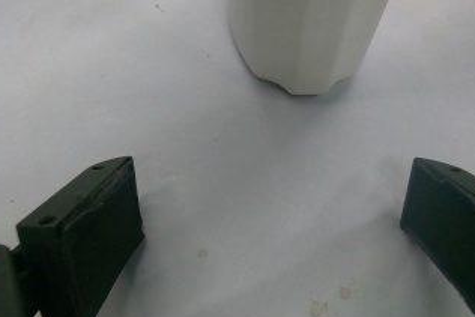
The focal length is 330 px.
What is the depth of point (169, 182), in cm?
10.8
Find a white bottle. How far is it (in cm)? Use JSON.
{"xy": [302, 38], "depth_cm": 10.1}
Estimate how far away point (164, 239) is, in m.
0.100
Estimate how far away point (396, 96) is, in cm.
12.6
